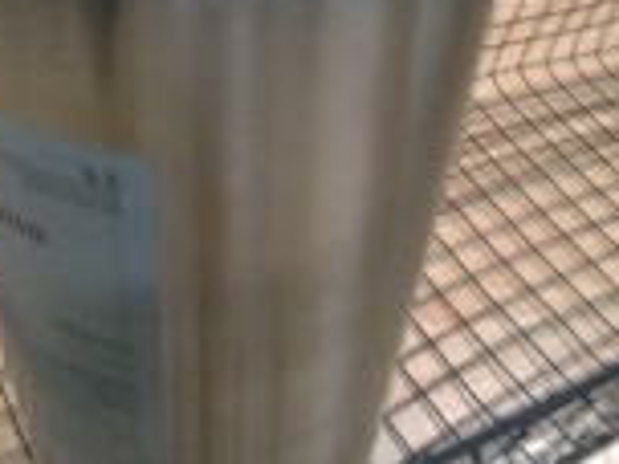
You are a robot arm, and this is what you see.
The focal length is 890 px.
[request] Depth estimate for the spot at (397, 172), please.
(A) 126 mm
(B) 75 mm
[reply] (A)
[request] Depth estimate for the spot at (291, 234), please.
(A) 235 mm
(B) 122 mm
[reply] (B)
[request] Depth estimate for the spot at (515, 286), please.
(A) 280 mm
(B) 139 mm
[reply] (A)
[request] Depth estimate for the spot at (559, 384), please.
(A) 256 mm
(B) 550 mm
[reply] (A)
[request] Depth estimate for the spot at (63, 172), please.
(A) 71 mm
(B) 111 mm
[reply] (B)
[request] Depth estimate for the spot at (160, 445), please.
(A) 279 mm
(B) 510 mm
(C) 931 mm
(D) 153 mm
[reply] (D)
